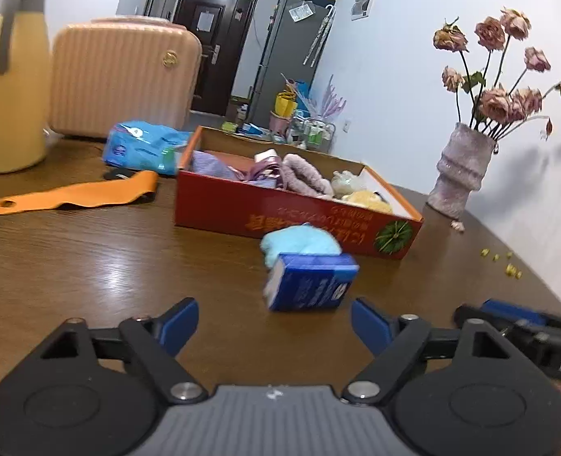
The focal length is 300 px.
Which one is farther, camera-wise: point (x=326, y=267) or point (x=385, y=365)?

Looks like point (x=326, y=267).

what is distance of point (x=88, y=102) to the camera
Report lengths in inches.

About 17.9 in from the camera.

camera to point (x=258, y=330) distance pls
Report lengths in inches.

Approximately 9.7 in.

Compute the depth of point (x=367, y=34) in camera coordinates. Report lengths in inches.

The depth is 69.8 in.

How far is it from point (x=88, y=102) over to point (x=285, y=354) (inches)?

Estimated: 21.4 in.

